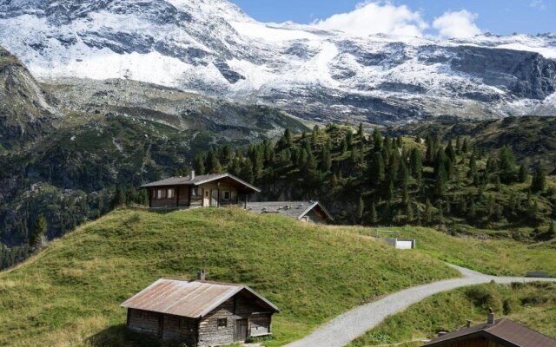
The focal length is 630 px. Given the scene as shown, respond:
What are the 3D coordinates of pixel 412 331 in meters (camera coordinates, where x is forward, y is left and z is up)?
(46.19, -9.87, -11.66)

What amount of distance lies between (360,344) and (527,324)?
1158cm

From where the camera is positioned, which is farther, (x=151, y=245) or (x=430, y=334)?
(x=151, y=245)

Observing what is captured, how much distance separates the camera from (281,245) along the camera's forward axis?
202 ft

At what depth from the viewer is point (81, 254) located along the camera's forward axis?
204 feet

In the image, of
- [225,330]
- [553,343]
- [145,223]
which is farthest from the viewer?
[145,223]

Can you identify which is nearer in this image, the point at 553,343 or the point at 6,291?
the point at 553,343

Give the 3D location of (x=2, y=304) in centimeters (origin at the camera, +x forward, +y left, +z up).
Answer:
(5281, 2320, -1100)

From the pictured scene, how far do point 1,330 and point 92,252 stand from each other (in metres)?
15.0

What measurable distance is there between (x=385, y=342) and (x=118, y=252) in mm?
29879

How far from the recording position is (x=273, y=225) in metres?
67.2

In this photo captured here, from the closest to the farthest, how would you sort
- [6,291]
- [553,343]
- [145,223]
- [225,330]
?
[553,343], [225,330], [6,291], [145,223]

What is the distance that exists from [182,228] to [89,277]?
40.0ft

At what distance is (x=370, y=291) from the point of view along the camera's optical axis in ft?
175

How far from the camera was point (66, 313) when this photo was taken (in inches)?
1975

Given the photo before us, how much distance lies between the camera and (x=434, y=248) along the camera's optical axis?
75500 mm

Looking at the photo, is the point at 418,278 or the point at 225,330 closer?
the point at 225,330

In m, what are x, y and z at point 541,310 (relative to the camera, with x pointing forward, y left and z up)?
(48.16, -20.22, -10.50)

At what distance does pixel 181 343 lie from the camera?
41.8m

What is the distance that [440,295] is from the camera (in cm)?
5197

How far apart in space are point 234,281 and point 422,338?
17.2 metres

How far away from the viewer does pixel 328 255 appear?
5981cm

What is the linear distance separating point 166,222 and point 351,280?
75.8ft
